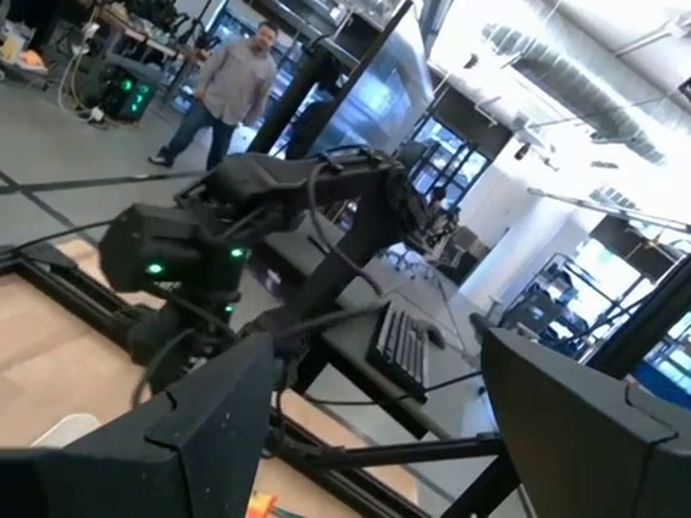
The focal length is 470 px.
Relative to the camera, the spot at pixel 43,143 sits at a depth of 10 feet.
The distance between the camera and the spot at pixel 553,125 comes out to 16 feet.
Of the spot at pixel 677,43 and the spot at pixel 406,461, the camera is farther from the spot at pixel 677,43.
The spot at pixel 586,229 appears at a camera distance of 16 feet.
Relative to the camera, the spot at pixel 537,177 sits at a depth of 16 feet.
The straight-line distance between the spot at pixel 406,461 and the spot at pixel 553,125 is 16 feet.
